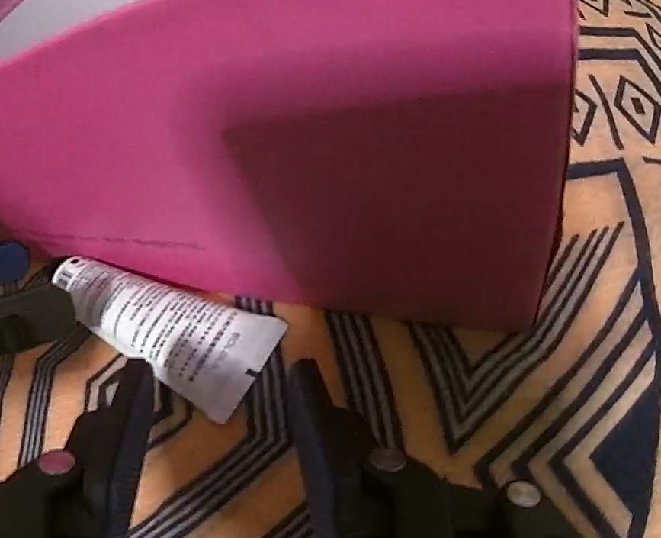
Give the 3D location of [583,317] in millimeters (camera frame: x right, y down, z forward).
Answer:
(73, 14, 119)

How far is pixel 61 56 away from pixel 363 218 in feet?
0.236

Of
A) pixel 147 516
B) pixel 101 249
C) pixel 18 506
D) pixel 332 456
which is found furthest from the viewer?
pixel 101 249

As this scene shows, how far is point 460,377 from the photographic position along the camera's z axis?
12.0 centimetres

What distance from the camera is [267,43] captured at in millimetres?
66

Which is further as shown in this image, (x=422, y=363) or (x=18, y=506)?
(x=422, y=363)

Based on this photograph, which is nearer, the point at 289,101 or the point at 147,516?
the point at 289,101

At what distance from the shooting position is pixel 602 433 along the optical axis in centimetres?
9.9

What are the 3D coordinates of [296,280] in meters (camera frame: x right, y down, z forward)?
(-0.010, 0.003, 0.134)

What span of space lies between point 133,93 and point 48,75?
0.022 meters

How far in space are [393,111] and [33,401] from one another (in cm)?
16.7

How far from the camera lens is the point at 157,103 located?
0.084 m

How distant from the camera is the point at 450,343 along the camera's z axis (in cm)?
12.7

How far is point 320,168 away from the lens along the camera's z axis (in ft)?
0.293

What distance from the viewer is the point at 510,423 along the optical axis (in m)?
0.109

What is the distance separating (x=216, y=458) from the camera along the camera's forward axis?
124mm

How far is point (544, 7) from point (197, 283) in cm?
13.7

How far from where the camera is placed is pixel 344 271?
12.1 centimetres

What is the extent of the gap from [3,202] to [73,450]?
0.128m

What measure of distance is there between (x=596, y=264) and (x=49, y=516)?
14.8 centimetres

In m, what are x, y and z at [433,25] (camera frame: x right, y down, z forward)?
(0.016, -0.032, 0.057)

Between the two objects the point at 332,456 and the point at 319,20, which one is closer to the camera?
the point at 319,20

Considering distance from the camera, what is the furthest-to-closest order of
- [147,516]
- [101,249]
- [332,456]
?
[101,249] > [147,516] > [332,456]
